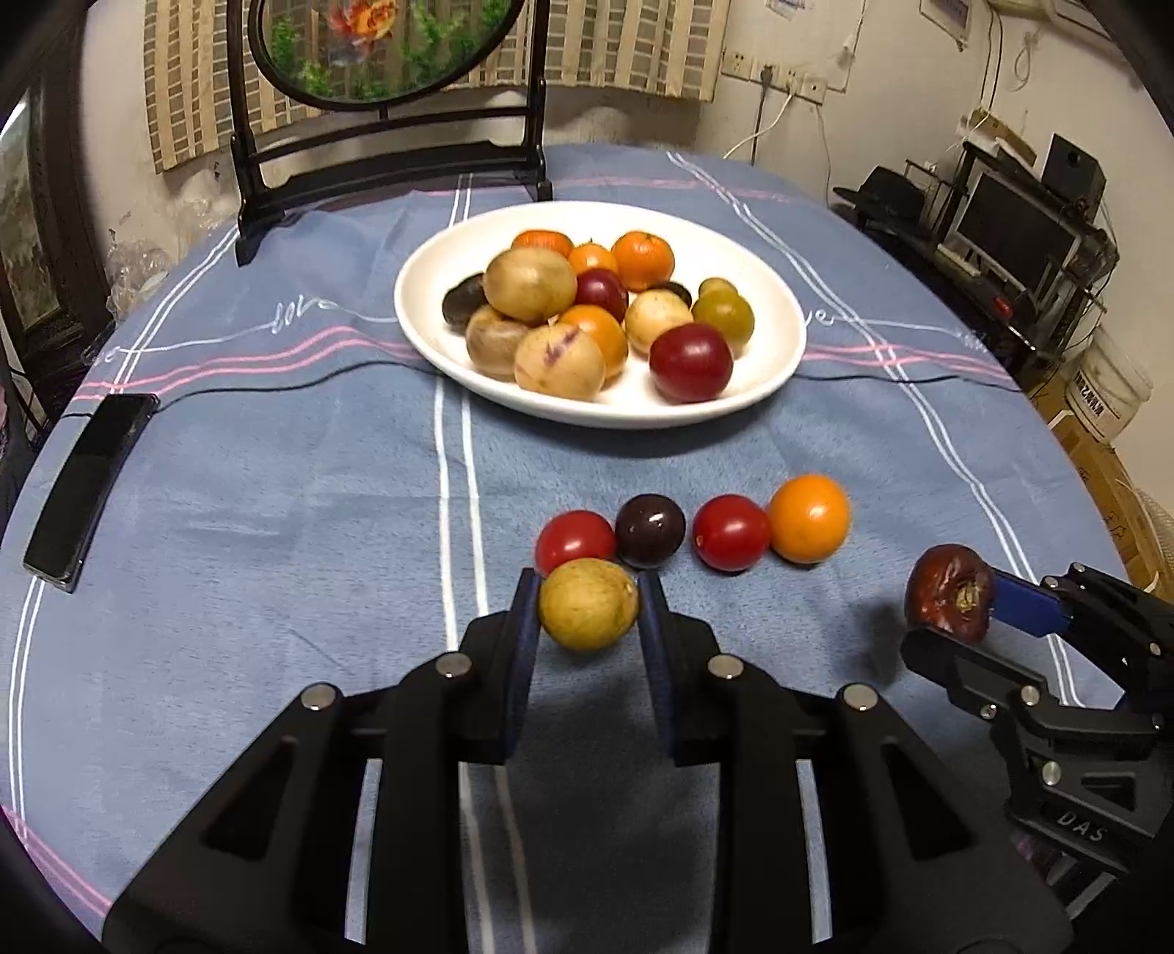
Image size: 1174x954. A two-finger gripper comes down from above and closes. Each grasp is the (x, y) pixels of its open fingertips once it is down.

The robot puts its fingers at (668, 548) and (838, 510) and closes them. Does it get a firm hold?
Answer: No

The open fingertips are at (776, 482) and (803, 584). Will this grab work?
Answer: Yes

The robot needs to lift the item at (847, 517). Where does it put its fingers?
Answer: [[748, 473], [781, 600]]

